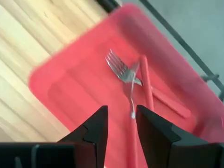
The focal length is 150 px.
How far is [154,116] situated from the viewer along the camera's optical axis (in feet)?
0.284

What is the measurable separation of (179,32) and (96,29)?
1.511 meters

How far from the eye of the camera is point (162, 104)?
0.272 metres

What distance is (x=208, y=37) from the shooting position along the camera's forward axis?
1.597 m

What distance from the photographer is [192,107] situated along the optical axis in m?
0.282

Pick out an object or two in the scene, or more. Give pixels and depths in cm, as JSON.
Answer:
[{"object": "red tray", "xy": [78, 84], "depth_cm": 23.6}, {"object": "red-handled fork", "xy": [126, 75], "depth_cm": 25.9}]

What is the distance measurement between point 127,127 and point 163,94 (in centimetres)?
9.0

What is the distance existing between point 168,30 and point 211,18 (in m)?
0.633

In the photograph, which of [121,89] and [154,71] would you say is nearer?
[121,89]

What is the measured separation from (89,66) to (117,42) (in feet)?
0.228

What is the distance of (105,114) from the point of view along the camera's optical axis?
89 millimetres

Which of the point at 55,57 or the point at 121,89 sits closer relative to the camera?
the point at 55,57

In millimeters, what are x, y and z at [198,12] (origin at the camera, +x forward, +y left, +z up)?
(1633, -935, 769)

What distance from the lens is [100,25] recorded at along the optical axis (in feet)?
0.671

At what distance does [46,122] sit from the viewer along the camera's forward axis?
212mm

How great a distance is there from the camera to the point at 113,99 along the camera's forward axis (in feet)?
0.810

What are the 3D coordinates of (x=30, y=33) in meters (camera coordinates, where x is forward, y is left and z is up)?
(0.231, 0.126, 0.077)

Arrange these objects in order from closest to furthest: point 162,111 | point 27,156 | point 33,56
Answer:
point 27,156 → point 33,56 → point 162,111
